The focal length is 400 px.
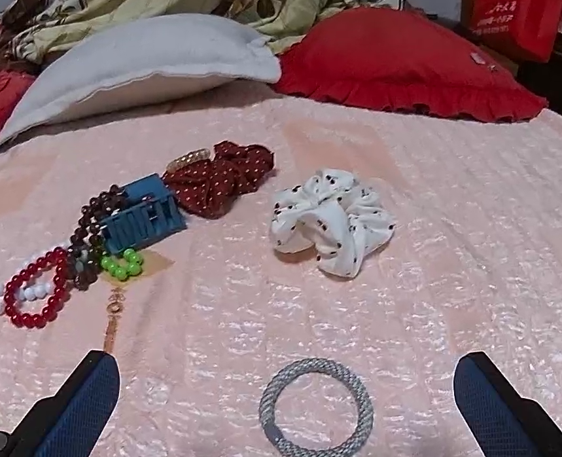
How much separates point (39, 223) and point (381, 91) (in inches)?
16.81

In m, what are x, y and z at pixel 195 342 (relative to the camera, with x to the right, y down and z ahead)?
(-0.050, 0.066, 0.225)

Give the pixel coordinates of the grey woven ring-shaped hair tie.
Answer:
(316, 410)

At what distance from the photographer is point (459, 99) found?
0.46 metres

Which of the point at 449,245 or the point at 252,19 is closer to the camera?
the point at 449,245

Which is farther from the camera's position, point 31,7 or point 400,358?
point 31,7

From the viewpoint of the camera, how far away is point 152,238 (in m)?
0.30

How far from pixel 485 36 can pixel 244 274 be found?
114.3 centimetres

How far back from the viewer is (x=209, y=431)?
179mm

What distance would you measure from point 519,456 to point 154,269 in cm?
25.5

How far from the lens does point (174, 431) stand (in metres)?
0.18

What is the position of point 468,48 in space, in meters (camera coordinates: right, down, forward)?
(0.265, -0.257, 0.486)

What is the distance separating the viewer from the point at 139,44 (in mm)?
491

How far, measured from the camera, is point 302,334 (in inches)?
8.90

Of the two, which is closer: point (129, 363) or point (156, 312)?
point (129, 363)

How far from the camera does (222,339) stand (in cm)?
22.6

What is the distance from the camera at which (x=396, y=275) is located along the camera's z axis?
10.21 inches

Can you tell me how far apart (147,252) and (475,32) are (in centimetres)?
121.8
